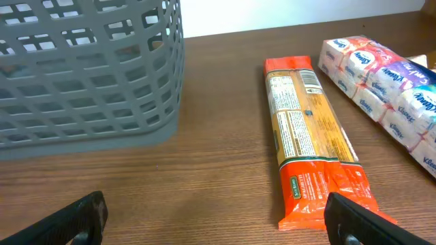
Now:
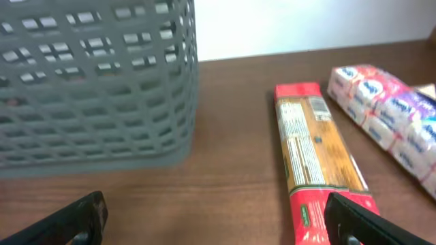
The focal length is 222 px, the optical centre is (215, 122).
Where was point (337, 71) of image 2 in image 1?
[328, 42]
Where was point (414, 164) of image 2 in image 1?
[404, 134]
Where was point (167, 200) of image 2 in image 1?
[155, 178]
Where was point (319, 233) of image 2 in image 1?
[309, 204]
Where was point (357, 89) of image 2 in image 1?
[349, 60]
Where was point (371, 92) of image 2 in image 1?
[363, 62]
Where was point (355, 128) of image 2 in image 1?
[346, 101]
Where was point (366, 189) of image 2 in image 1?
[357, 160]
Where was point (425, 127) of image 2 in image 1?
[416, 95]
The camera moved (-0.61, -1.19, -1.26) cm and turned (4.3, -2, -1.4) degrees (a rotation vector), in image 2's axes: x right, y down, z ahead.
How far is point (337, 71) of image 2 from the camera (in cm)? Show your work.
Match in image 1: (328, 42)
Lens distortion: small
Corrected for the turn = (328, 42) rotated by (-4.3, 2, 1.4) degrees = (337, 62)
Shift in y = 62 - 71 = -9 px, too small to triangulate
Depth by eye: about 38.7 cm
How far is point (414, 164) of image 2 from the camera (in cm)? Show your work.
Match in image 1: (404, 134)
Lens distortion: small
Corrected for the turn = (404, 134) rotated by (-4.3, 2, 1.4) degrees = (419, 156)
Shift in y = 156 - 164 = -8 px, too small to triangulate
Depth by eye: about 26.5 cm
